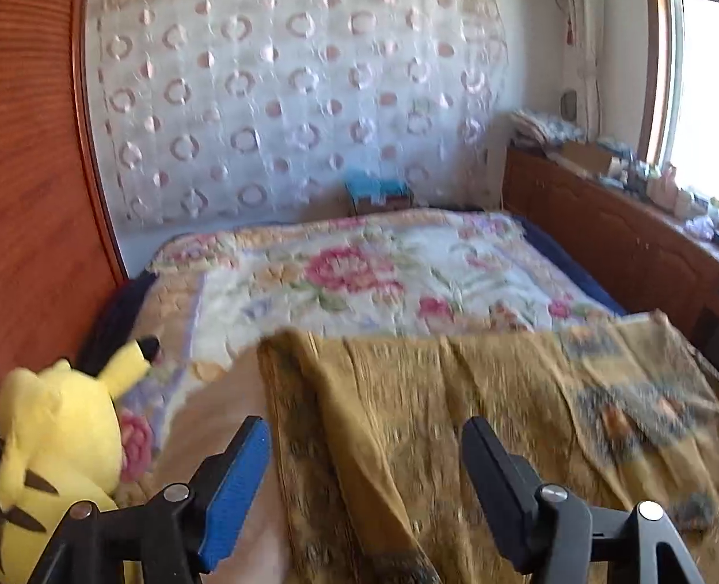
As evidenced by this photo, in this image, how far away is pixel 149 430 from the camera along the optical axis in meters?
0.468

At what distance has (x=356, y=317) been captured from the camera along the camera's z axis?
82.5 centimetres

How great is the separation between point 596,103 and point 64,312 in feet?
8.284

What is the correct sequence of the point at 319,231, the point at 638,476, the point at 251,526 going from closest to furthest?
the point at 251,526 < the point at 638,476 < the point at 319,231

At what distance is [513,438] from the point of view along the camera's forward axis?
232mm

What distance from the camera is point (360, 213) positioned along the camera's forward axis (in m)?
1.824

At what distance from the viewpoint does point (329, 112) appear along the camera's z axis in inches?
67.20

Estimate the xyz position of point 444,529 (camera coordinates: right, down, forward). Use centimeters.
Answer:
(5.0, 13.8, 17.1)

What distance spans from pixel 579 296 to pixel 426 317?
52.1cm

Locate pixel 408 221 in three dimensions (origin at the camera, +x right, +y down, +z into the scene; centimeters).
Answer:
(18.1, -26.7, 131.2)

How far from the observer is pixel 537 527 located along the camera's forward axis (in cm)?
5.8

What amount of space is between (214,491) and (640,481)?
30.2 centimetres

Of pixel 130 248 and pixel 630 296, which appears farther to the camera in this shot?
pixel 130 248

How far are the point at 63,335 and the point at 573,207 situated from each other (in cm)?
207.9

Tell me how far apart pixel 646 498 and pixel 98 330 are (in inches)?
38.91

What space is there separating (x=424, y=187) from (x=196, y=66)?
1.442 metres

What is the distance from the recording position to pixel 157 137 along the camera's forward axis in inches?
60.34

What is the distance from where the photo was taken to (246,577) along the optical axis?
0.426 ft

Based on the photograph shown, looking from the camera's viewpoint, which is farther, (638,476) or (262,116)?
(262,116)

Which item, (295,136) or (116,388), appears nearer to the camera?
(116,388)

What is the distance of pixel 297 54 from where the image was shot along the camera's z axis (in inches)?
58.82

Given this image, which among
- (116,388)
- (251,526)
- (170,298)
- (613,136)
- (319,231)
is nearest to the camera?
(251,526)

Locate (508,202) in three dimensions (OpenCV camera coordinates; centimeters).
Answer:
(94.1, -59.6, 210.4)
